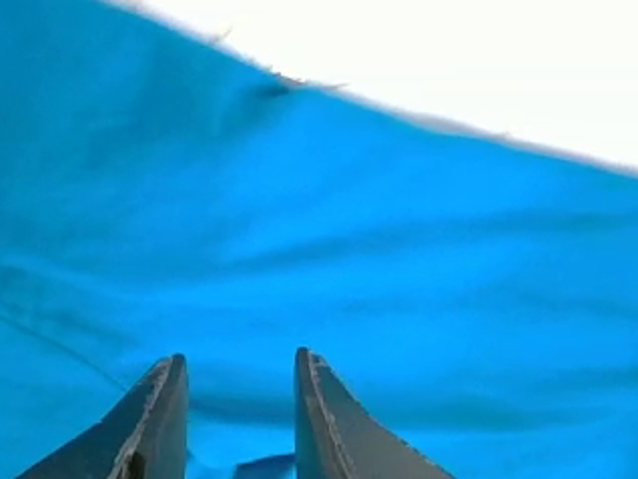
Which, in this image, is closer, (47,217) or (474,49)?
(47,217)

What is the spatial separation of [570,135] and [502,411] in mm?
123

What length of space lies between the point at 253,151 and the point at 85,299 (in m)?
0.06

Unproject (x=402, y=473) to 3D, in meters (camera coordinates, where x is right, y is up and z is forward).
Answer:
(0.009, -0.027, 0.091)

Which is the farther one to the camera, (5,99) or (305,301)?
(305,301)

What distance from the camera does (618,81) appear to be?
30.1 centimetres

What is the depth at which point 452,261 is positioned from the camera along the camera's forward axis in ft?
0.91

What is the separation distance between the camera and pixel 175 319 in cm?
21.2

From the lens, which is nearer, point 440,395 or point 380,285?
point 380,285

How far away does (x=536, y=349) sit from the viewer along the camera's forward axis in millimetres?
339

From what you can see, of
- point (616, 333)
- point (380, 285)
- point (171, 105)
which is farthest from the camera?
point (616, 333)

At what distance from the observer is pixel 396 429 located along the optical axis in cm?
30.2

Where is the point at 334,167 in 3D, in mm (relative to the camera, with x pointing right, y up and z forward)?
(4, 20, 223)

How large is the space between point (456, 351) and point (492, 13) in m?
0.12

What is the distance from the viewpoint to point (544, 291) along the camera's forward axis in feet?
1.06

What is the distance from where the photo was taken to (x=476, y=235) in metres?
0.28

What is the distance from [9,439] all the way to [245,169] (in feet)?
0.31

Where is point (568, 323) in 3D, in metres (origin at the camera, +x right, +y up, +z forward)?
(0.106, -0.036, 0.346)

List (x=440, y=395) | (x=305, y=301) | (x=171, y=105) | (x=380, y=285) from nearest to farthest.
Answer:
1. (x=171, y=105)
2. (x=305, y=301)
3. (x=380, y=285)
4. (x=440, y=395)

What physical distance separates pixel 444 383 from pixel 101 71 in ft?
0.63

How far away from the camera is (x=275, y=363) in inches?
9.54

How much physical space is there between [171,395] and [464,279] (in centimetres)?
18.3

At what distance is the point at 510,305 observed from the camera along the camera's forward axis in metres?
0.31
